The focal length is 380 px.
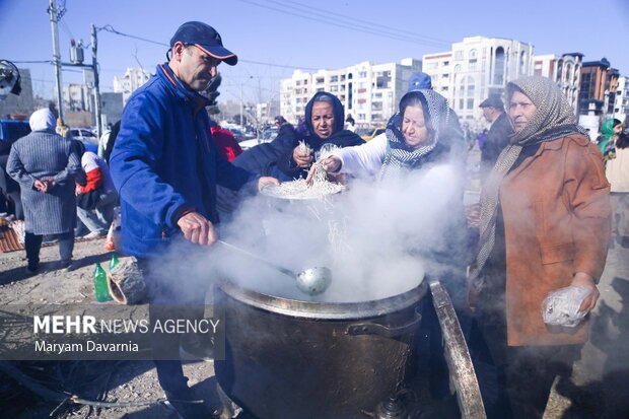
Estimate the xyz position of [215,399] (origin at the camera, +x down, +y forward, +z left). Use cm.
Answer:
(147, 294, 77)

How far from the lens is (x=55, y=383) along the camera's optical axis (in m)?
2.91

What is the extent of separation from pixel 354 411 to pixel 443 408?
1.25 metres

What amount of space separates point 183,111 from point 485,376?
327 cm

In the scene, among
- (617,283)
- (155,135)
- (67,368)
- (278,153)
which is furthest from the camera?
(617,283)

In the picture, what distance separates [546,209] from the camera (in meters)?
2.01

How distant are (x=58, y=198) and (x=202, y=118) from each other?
366 centimetres

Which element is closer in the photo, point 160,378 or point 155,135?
point 155,135

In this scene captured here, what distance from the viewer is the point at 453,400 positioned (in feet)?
6.99

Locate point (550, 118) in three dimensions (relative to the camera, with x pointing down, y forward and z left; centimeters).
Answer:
(-50, 209, -130)

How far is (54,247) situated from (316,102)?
17.9ft

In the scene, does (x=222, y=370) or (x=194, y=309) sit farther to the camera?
(x=194, y=309)

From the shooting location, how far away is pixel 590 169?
6.39 ft

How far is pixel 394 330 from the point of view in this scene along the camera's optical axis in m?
1.81

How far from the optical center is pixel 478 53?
15172 mm

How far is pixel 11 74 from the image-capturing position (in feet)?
15.0

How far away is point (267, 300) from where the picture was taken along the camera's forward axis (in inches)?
74.3

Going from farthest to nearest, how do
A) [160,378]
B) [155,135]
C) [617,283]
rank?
[617,283] > [160,378] > [155,135]

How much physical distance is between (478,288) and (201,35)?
7.80ft

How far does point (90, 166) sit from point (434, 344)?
5578 mm

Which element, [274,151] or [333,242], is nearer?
[333,242]

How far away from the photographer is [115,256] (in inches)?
176

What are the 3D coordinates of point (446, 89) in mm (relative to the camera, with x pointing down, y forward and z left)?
(-21941, 69500, -24266)
